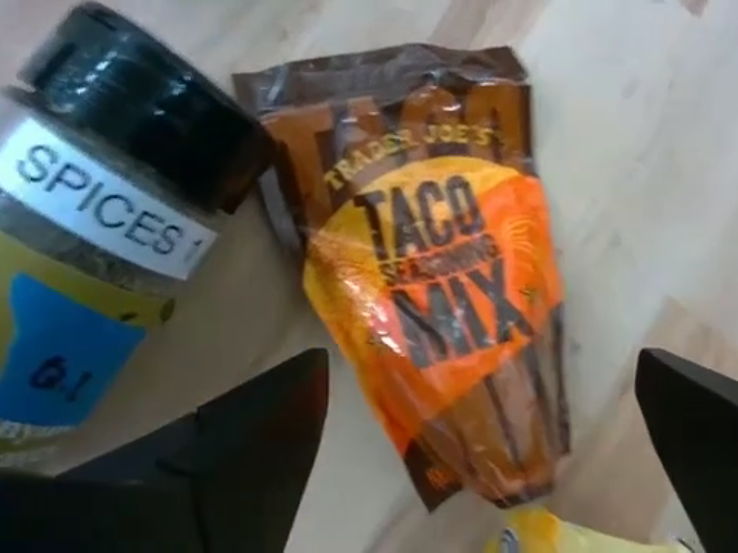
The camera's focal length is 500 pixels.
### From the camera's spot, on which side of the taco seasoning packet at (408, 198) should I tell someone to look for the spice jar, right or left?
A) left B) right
A) left

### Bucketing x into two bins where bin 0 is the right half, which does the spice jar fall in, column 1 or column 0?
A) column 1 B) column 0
A) column 1

